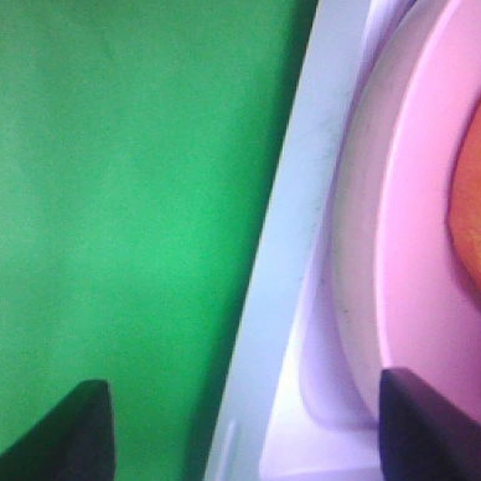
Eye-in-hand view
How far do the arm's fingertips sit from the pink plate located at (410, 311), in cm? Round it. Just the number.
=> 14
